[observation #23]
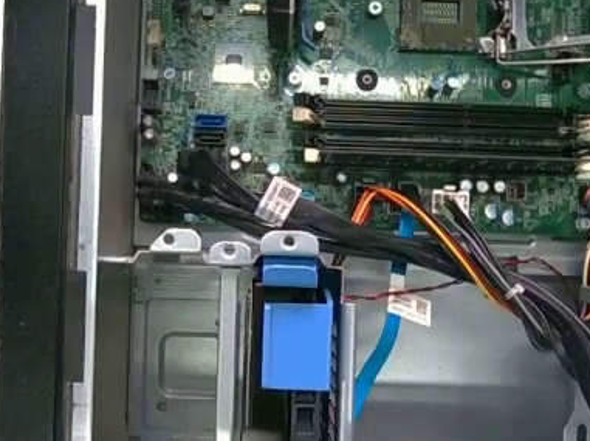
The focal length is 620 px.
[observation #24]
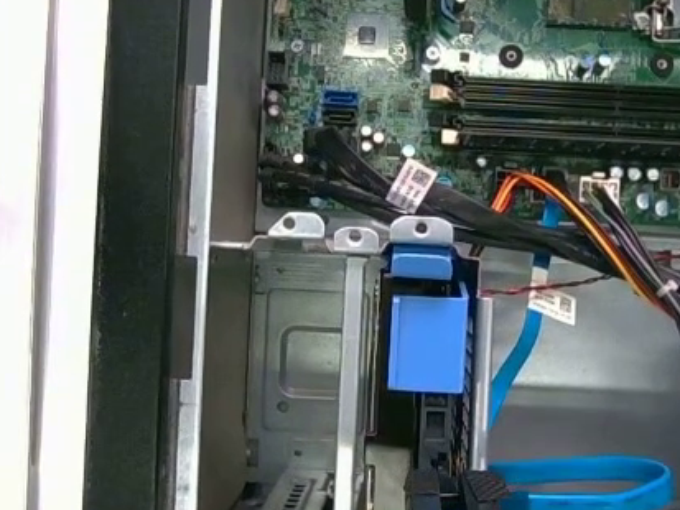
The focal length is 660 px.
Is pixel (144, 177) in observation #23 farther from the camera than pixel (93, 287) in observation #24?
Yes.
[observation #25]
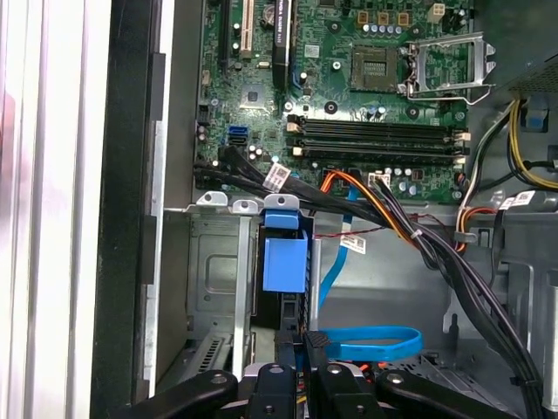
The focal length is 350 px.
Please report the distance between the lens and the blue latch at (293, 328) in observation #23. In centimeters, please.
18.5 cm.
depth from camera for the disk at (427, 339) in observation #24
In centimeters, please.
17.9 cm.
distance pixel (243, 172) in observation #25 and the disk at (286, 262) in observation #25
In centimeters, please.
10.9 cm.
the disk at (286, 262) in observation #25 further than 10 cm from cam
Yes.
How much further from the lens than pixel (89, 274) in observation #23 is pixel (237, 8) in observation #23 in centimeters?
16.4 cm.
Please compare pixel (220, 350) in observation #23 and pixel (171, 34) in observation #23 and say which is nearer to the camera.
Pixel (220, 350) in observation #23.
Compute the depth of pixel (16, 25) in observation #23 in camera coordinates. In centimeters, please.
17.2 cm.
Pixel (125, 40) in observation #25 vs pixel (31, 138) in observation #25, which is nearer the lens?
Pixel (125, 40) in observation #25.
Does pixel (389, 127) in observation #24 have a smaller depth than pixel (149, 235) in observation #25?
No.
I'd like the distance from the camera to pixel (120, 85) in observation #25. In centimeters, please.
15.6 cm.
